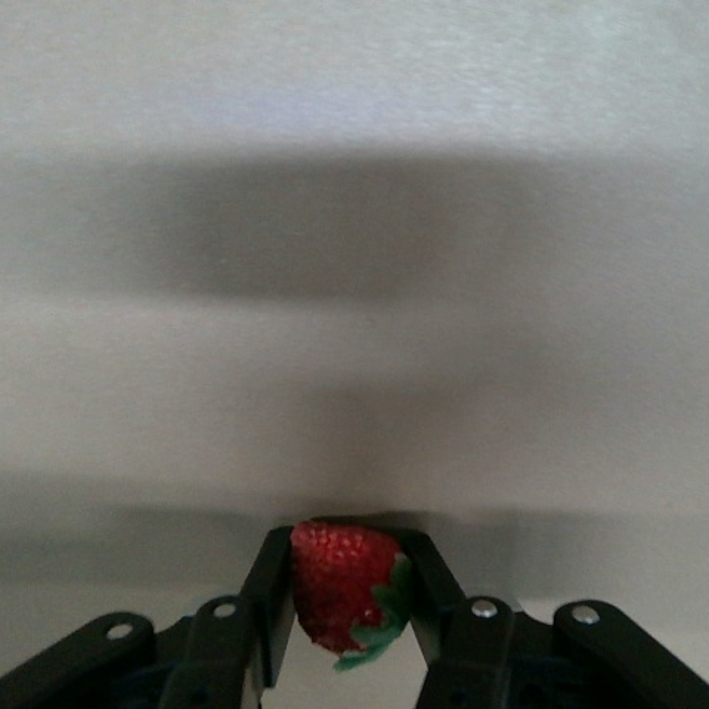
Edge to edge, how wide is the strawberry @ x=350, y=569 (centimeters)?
2.8 centimeters.

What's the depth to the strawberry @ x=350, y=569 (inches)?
5.4 inches.

